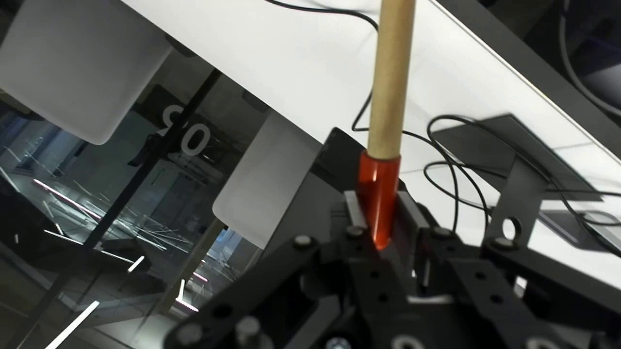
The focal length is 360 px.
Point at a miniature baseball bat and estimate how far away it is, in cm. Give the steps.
Position in the image: (390, 78)
Opposite edges: (369, 122), (402, 125)
Apparent size = √((402 - 369)² + (125 - 122)²) = 33 px
Actual size ≈ 1.4 cm
Depth = focal length · actual size / apparent size = 360 · 1.4 / 33 = 15.3 cm
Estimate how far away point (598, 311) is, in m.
0.096
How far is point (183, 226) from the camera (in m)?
4.969
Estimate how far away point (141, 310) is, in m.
4.864
